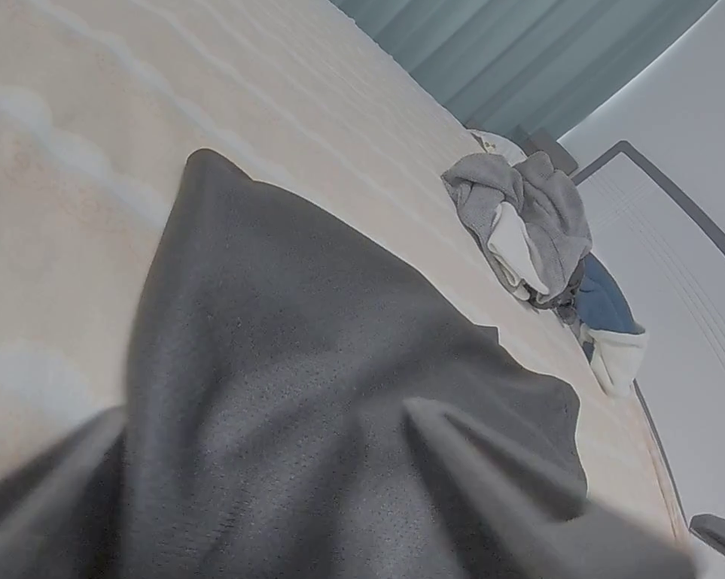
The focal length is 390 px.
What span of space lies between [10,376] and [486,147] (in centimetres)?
138.4

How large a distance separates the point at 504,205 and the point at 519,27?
1.31 meters

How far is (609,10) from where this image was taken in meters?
1.23

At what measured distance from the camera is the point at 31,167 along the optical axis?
9.1 cm

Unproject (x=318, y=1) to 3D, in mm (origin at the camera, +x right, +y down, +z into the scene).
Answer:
(-74, -662, 751)

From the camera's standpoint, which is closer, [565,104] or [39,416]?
[39,416]

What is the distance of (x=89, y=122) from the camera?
11.7 centimetres

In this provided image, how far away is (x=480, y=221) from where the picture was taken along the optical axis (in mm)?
460

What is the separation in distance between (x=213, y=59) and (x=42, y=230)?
0.616 ft

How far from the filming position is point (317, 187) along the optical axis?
0.23 metres

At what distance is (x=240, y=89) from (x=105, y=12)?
98 mm

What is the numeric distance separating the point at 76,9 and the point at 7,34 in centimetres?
5.7

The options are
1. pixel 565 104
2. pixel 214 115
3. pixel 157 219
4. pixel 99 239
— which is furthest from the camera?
pixel 565 104

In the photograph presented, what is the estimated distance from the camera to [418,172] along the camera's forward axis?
0.43 meters

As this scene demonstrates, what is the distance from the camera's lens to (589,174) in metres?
1.41

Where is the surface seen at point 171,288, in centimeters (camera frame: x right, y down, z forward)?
(-5.5, 0.1, 10.5)

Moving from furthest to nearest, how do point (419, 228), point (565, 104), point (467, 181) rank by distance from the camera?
1. point (565, 104)
2. point (467, 181)
3. point (419, 228)

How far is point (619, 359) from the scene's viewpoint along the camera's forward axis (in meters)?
0.63

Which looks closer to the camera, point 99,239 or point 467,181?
point 99,239

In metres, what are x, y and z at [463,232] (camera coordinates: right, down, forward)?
(0.114, -0.061, 0.440)

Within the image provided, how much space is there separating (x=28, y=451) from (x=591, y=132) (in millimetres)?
1950

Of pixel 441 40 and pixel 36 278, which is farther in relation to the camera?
pixel 441 40

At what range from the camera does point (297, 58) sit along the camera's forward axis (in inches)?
13.83
